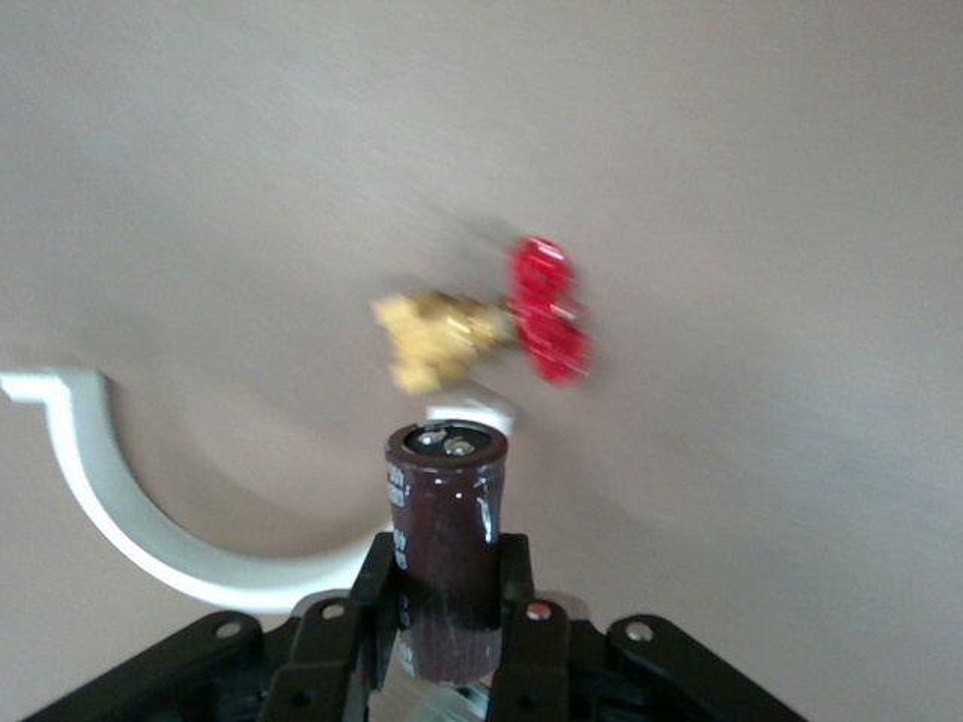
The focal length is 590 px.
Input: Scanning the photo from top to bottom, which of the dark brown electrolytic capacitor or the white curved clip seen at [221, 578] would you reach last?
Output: the white curved clip
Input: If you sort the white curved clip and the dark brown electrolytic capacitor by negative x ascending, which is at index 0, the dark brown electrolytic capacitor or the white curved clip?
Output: the dark brown electrolytic capacitor
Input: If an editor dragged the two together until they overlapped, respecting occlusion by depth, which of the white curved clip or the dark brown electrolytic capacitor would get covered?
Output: the white curved clip
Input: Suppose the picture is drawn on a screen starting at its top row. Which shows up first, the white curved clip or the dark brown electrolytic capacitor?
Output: the dark brown electrolytic capacitor
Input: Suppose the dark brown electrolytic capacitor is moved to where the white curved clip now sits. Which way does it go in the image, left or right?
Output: left
